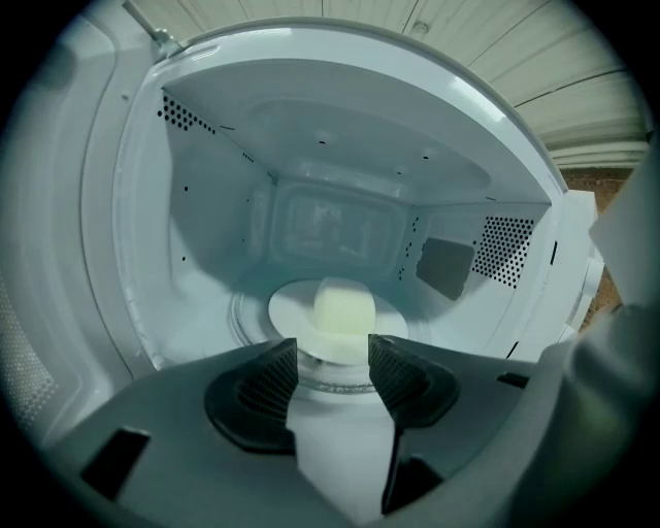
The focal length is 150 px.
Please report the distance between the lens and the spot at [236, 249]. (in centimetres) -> ~21.6 centimetres
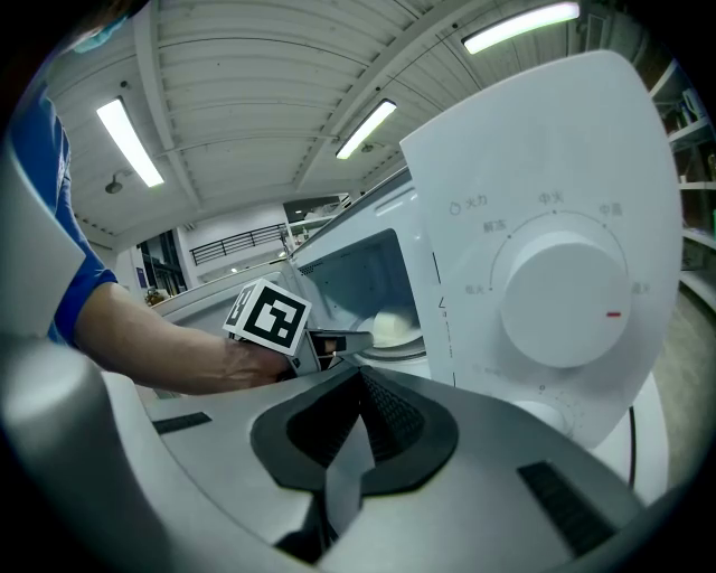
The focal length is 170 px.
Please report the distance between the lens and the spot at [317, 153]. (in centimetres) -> ~220.8 centimetres
